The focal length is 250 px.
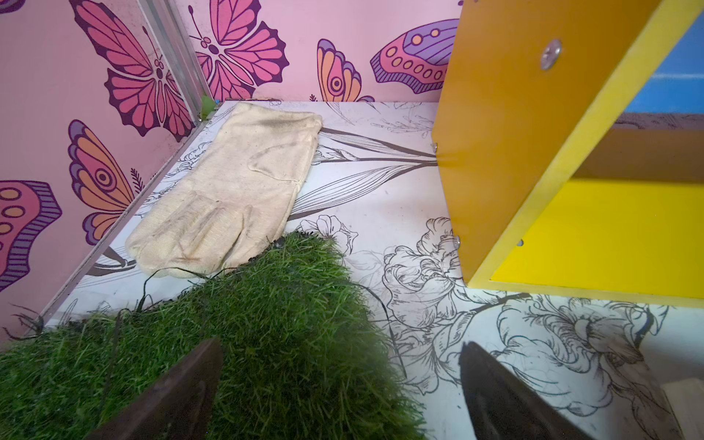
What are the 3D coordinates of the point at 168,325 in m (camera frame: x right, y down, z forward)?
(-0.109, 0.067, 0.159)

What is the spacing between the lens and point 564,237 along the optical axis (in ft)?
0.652

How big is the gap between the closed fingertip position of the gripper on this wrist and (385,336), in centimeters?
8.7

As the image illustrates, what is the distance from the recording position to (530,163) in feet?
0.405

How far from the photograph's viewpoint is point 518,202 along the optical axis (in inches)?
5.18

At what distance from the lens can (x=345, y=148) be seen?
0.309m

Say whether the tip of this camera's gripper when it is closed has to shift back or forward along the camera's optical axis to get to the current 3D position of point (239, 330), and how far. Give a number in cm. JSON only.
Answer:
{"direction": "forward", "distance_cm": 5.6}

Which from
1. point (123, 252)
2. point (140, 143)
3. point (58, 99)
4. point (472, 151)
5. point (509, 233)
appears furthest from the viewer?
point (140, 143)

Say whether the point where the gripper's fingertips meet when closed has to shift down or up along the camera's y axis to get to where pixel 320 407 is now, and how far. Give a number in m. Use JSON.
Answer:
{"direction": "down", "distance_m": 0.036}

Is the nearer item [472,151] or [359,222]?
[472,151]

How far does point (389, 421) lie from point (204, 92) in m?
0.500

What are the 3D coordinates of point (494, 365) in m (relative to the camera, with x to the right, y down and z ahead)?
(0.047, 0.043, 0.075)

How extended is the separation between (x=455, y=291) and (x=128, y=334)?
0.743ft

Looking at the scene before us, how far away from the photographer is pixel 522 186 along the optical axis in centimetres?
12.9

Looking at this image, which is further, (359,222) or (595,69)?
(359,222)

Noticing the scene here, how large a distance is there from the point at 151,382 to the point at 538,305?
25.5cm

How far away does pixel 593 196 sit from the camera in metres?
0.223

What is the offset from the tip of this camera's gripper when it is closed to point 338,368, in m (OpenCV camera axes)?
(0.001, 0.024, 0.034)

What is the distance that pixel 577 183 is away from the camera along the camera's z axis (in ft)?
0.766

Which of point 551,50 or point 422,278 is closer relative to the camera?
point 551,50

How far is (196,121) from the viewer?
1.446ft

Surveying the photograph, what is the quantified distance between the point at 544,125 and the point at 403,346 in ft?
0.465

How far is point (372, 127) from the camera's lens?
0.336 metres

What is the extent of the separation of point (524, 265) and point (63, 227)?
43.3 cm

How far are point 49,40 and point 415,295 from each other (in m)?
0.407

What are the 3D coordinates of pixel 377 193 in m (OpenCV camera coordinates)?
(0.041, -0.021, 0.256)

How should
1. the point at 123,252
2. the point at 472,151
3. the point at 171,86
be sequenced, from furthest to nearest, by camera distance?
the point at 171,86
the point at 123,252
the point at 472,151
